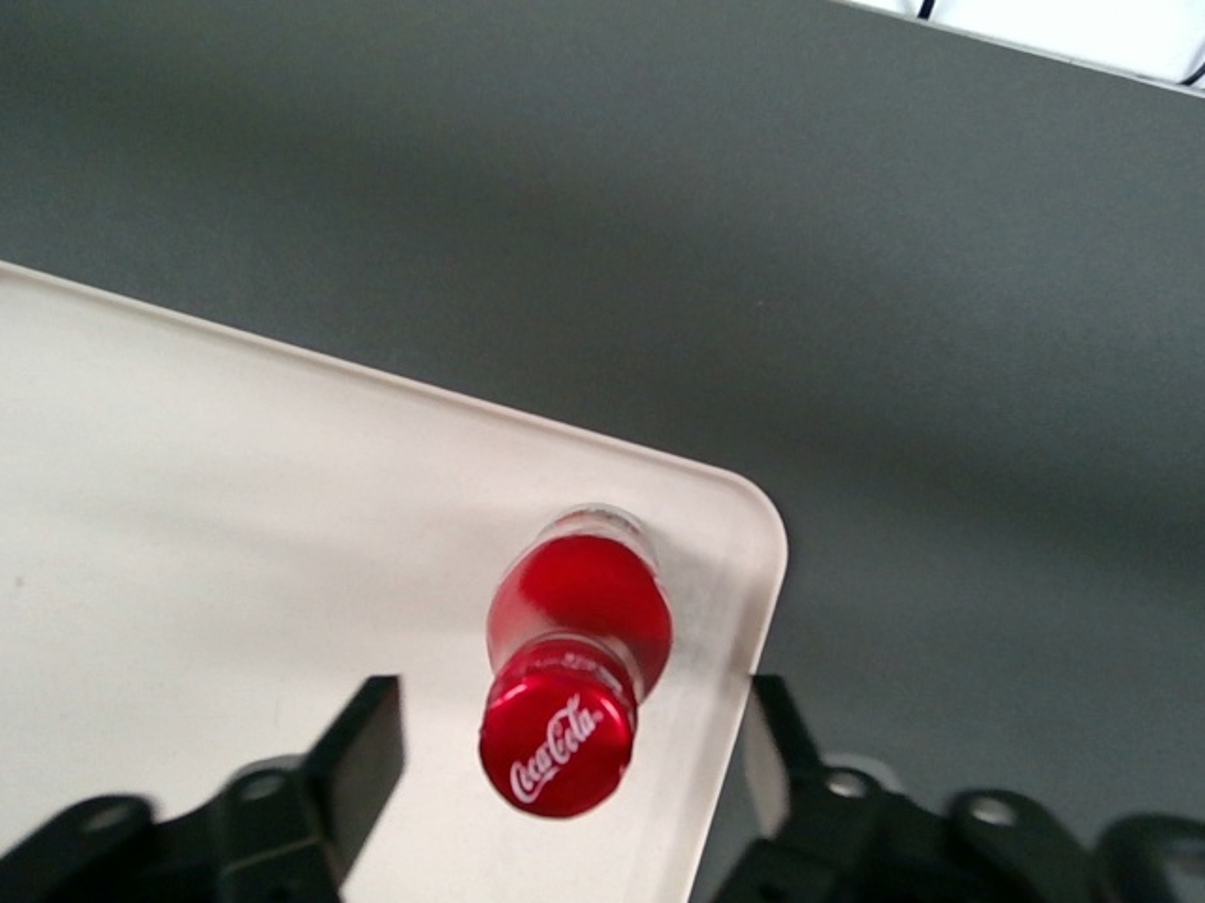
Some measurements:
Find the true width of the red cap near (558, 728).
3.2 centimetres
